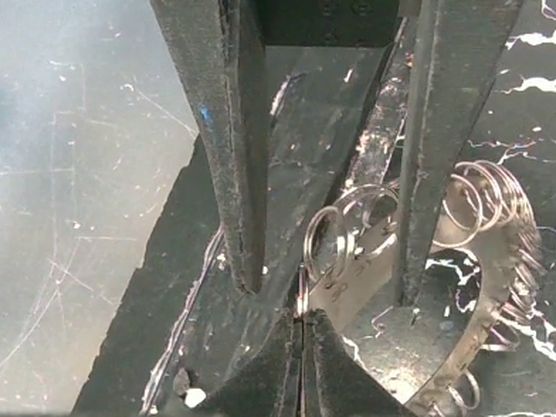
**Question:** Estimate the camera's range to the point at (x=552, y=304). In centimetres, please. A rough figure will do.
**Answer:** 28

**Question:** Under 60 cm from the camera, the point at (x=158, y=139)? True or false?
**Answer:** true

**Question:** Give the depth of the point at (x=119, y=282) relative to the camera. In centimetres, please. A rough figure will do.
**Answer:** 40

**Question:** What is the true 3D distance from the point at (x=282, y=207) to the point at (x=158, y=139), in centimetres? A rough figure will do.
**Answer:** 13

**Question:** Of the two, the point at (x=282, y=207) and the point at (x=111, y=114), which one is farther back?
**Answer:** point at (x=111, y=114)

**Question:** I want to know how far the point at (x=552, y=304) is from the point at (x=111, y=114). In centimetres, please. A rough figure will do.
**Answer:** 37

